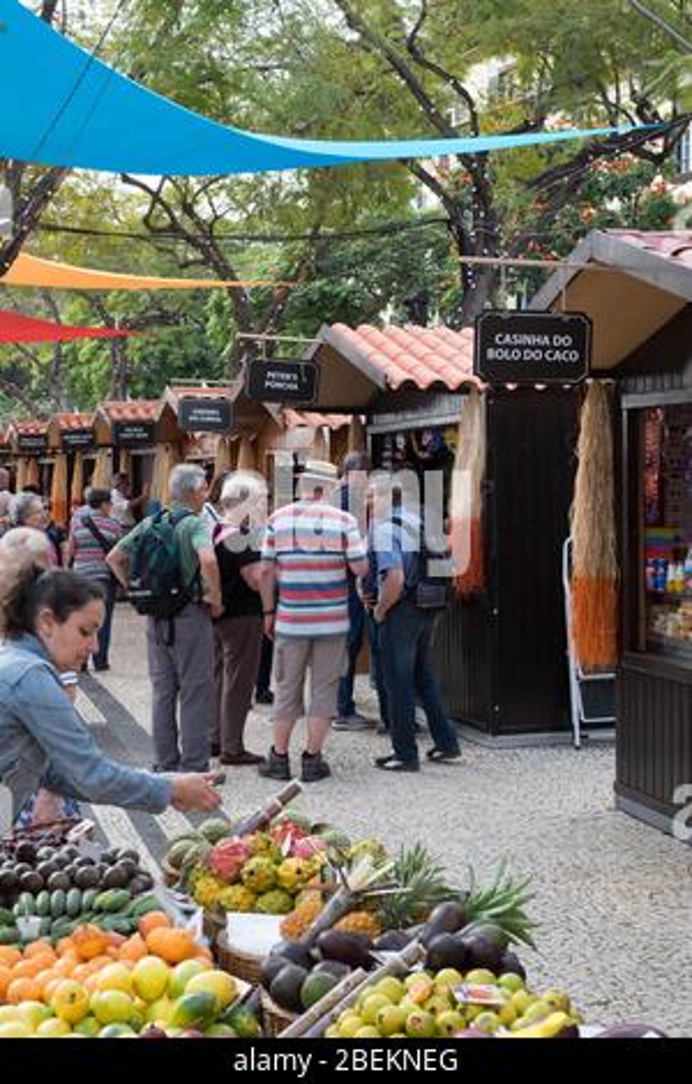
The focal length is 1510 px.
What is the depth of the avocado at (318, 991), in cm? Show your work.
Endpoints: (301, 1003), (334, 975)
True size ≈ 9.5 cm
Size in the image = √((334 - 301)² + (1003 - 975)²) = 43 px
Distance = focal length · true size / size in the image = 1510 · 9.5 / 43 = 333.6 cm
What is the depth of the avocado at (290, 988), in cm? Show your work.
Endpoints: (291, 964), (282, 1009)
True size ≈ 10.0 cm
Size in the image = √((291 - 282)² + (1009 - 964)²) = 46 px
Distance = focal length · true size / size in the image = 1510 · 10.0 / 46 = 328.3 cm
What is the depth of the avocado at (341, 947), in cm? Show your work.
Endpoints: (316, 946), (371, 952)
True size ≈ 12.8 cm
Size in the image = √((371 - 316)² + (952 - 946)²) = 55 px
Distance = focal length · true size / size in the image = 1510 · 12.8 / 55 = 351.4 cm
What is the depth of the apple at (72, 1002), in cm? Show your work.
Endpoints: (70, 980), (70, 1024)
True size ≈ 9.1 cm
Size in the image = 1024 - 980 = 44 px
Distance = focal length · true size / size in the image = 1510 · 9.1 / 44 = 312.3 cm
